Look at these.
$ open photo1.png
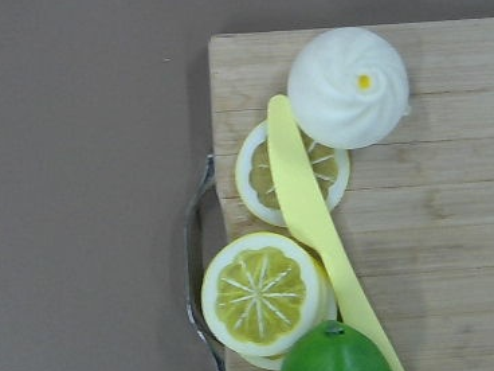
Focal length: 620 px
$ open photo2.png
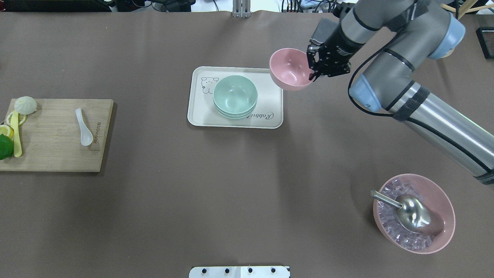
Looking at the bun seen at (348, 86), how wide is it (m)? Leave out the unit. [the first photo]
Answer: 0.057
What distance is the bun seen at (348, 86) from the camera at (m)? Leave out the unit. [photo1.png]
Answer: 0.289
